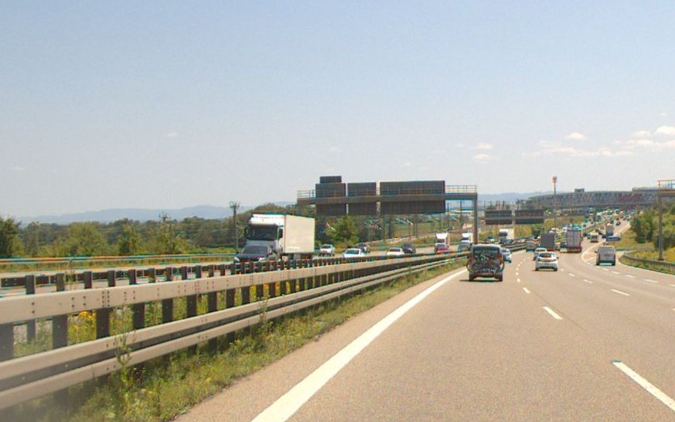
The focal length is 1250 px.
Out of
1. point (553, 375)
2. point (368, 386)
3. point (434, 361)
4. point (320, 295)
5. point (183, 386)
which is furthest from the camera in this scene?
point (320, 295)

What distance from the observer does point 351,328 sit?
84.3ft

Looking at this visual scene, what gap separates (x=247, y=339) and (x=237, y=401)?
719 centimetres

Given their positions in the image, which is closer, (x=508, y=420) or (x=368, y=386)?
(x=508, y=420)

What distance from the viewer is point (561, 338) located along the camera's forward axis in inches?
895

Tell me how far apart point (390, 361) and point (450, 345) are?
3.46 m

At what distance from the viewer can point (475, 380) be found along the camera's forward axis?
49.5ft

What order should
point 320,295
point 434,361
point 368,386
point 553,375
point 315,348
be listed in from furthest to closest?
point 320,295, point 315,348, point 434,361, point 553,375, point 368,386

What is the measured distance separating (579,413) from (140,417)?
167 inches

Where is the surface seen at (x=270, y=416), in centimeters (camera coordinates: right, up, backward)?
(-62, -183, -1175)

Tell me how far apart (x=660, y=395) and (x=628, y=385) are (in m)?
1.03

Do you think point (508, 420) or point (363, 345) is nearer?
point (508, 420)

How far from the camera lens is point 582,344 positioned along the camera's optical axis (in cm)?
2124

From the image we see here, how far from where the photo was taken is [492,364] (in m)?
17.3

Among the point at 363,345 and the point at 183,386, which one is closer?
the point at 183,386

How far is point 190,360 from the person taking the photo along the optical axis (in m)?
16.1

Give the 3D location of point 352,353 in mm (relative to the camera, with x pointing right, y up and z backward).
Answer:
(224, -2068, -19051)

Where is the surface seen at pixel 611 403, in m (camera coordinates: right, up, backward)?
(2.82, -1.90, -12.64)

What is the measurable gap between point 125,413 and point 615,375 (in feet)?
23.7

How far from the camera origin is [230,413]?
11874 mm

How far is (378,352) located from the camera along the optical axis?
19183 mm

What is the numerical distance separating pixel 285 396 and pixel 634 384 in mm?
4302

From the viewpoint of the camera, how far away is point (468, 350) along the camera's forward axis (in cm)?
1990
